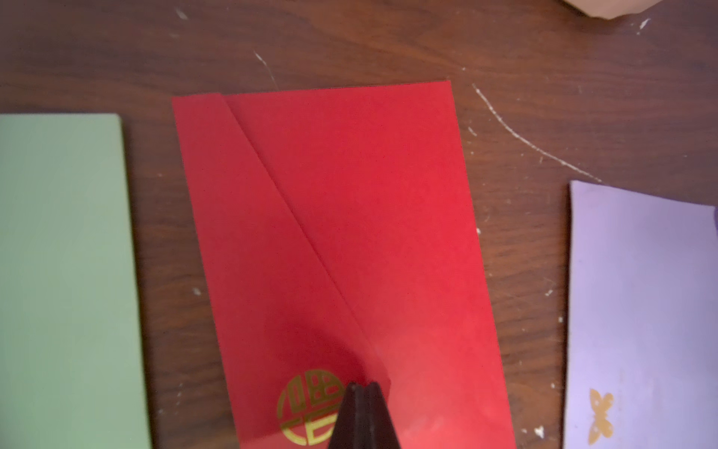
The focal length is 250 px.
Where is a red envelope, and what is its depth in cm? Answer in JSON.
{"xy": [369, 213], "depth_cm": 9.9}
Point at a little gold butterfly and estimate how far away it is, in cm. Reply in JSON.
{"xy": [600, 417], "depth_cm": 12.6}
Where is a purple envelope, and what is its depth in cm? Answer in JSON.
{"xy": [640, 311], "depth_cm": 13.5}
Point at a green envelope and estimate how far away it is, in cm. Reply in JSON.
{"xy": [66, 272], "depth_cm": 7.7}
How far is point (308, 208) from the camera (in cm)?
9.4
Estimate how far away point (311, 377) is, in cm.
8.9
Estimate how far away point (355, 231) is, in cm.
9.8
